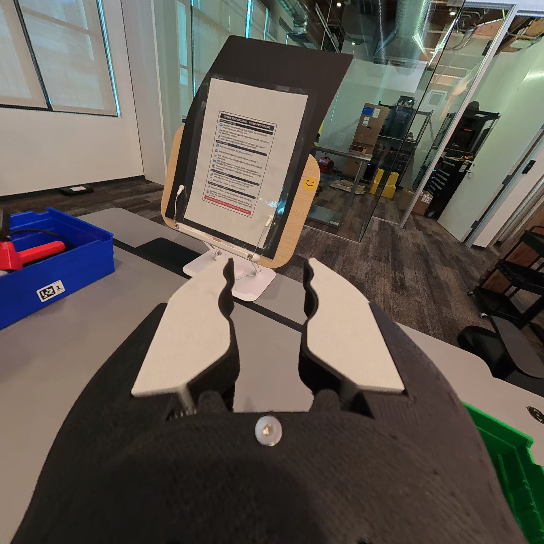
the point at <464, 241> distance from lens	350.9 centimeters
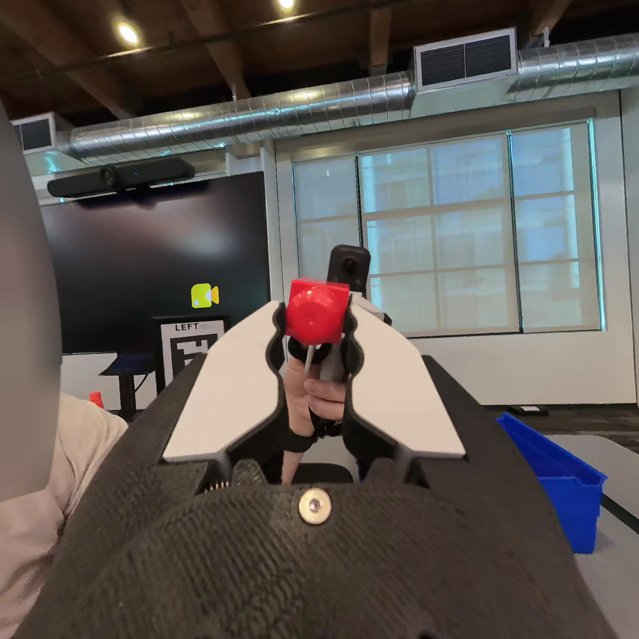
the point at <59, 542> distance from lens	32.0 centimeters
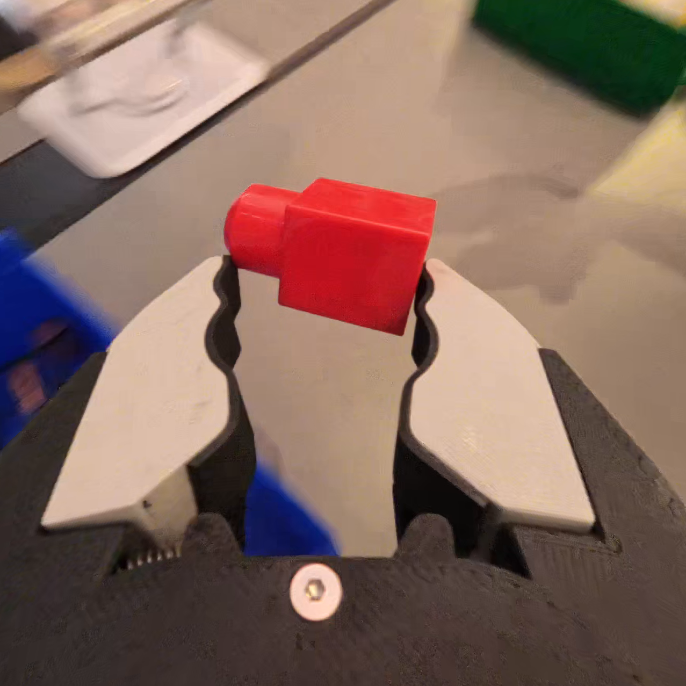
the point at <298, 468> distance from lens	33.3 centimeters
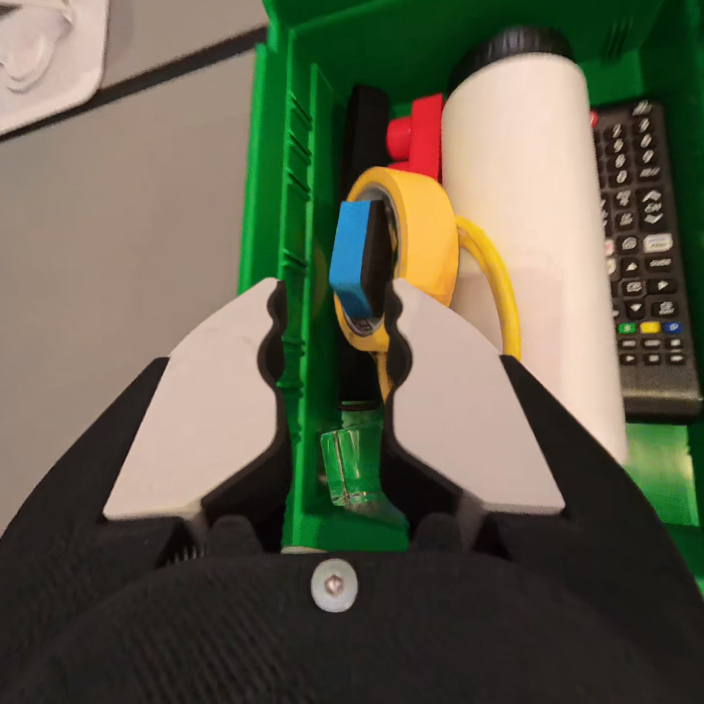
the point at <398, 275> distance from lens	17.2 centimeters
